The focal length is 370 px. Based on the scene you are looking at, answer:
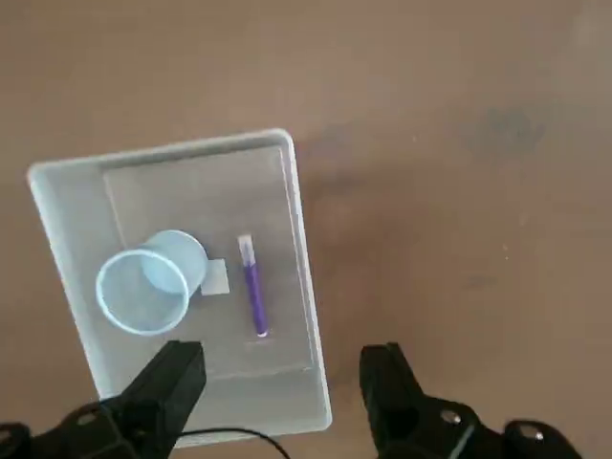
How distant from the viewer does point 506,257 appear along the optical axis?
1.537 feet

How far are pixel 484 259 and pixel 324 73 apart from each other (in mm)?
301

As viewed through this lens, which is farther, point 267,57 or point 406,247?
point 406,247

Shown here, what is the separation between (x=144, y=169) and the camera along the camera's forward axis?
0.430 m

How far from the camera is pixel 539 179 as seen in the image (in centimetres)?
44.5

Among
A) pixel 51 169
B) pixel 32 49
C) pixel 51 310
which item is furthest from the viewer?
pixel 51 310

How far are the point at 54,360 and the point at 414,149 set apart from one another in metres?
0.536

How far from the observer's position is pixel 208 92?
1.350ft

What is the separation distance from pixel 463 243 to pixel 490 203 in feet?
0.191

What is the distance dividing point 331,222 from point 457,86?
0.211m

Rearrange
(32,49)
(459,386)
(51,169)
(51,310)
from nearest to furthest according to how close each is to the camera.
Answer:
(51,169) → (32,49) → (51,310) → (459,386)

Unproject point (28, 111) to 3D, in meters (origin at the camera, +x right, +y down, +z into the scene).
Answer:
(-0.314, -0.137, 0.411)

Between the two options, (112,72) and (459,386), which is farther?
(459,386)

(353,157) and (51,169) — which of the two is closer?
(51,169)

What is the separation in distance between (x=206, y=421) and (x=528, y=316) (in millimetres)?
432

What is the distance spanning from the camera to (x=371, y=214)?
45.1cm

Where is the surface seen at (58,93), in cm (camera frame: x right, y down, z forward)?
(-27.8, -15.6, 40.7)

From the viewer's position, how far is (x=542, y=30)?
406 mm

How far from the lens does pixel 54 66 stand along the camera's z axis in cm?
40.1

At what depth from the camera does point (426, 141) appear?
431mm

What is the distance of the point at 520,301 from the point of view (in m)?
0.484

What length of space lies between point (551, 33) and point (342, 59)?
23.3 cm

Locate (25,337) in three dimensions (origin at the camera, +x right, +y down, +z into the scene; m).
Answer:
(-0.369, 0.135, 0.476)
